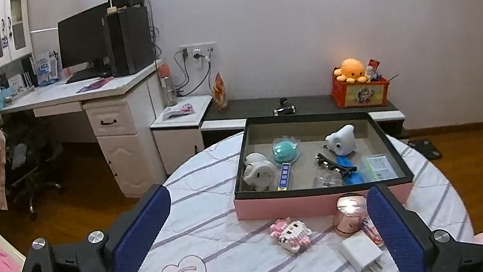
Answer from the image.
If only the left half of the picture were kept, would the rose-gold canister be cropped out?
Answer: yes
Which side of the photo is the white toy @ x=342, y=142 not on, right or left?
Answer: left
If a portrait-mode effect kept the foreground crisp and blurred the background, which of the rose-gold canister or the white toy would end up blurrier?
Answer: the white toy
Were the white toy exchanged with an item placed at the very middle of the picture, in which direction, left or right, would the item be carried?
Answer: right
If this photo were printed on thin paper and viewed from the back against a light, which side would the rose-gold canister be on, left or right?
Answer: left
